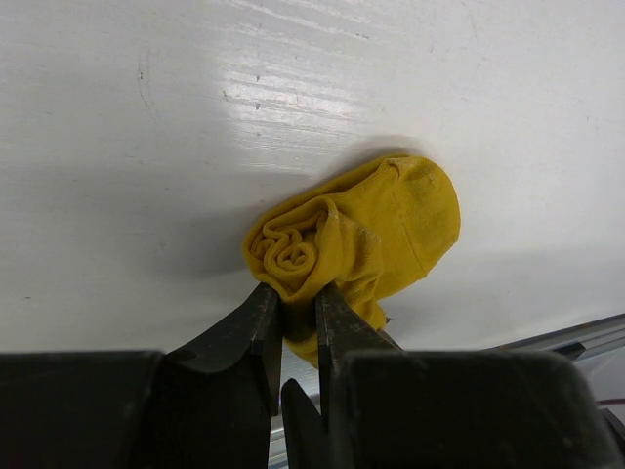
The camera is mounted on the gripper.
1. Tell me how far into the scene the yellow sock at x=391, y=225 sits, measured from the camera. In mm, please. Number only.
156
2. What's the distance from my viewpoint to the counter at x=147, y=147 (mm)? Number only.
107
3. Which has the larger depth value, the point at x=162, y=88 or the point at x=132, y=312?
point at x=132, y=312
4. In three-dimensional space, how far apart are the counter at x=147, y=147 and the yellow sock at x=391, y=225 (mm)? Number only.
94
